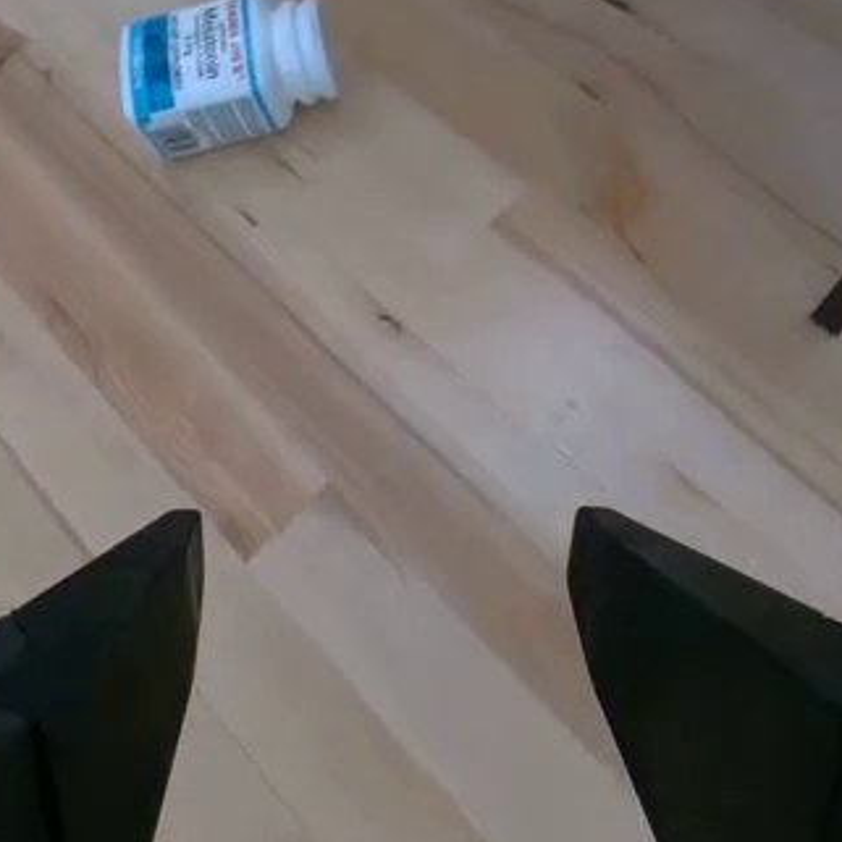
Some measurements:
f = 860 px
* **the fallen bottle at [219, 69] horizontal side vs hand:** left
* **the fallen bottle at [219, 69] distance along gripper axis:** 259 millimetres
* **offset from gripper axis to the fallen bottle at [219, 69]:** left by 49 millimetres and up by 62 millimetres
